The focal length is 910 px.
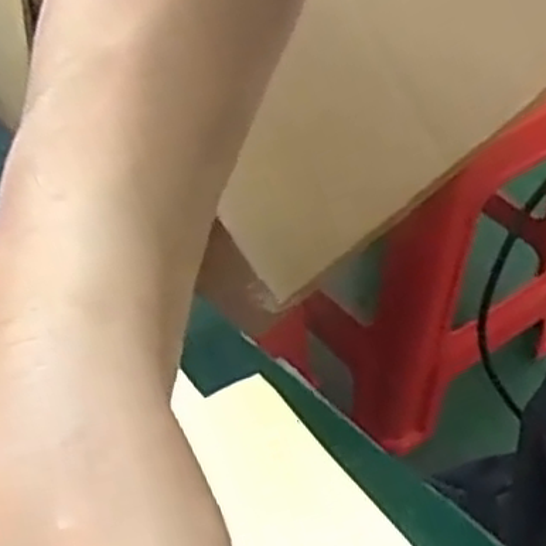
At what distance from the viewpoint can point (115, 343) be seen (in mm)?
151

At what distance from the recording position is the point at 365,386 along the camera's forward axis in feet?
4.049

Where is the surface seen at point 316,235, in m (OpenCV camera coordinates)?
(0.023, -0.019, 0.493)

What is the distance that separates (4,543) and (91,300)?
1.68 inches

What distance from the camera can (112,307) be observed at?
0.504 feet

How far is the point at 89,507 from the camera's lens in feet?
0.447

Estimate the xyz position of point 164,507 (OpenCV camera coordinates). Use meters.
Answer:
(-0.017, 0.037, 0.141)

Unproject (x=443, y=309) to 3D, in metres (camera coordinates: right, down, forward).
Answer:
(0.225, 0.050, 1.217)

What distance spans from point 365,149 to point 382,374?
2.551 feet

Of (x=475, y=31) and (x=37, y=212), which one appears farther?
(x=475, y=31)

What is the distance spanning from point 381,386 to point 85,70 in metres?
1.084

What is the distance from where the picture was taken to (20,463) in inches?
5.42

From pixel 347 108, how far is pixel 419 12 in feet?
0.180

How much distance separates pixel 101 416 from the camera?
14.3 cm

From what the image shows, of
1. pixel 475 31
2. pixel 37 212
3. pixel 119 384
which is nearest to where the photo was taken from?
pixel 119 384

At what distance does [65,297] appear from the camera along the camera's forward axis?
0.152 metres

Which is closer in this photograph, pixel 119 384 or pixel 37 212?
pixel 119 384

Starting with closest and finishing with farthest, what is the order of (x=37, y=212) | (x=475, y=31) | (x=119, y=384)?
1. (x=119, y=384)
2. (x=37, y=212)
3. (x=475, y=31)

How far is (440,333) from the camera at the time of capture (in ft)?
4.058

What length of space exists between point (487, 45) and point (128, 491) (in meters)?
0.411

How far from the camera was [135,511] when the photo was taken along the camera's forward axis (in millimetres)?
139
